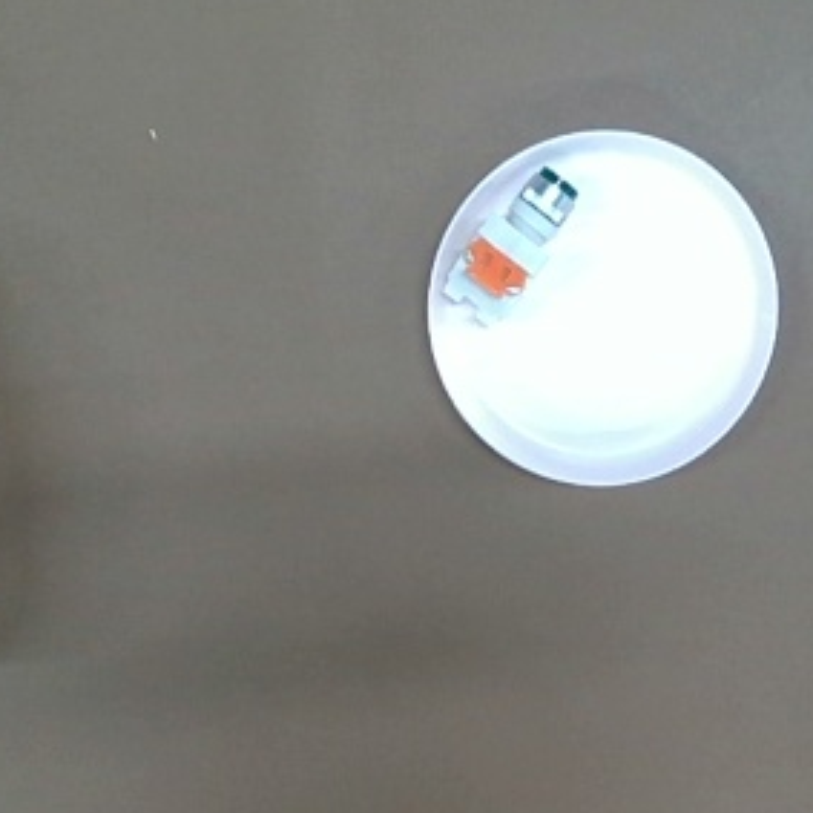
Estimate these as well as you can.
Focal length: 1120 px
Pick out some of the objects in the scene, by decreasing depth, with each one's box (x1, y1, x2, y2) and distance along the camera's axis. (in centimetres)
white round plate: [428, 132, 779, 486]; 60.4 cm
orange and white connector: [442, 167, 577, 325]; 57.3 cm

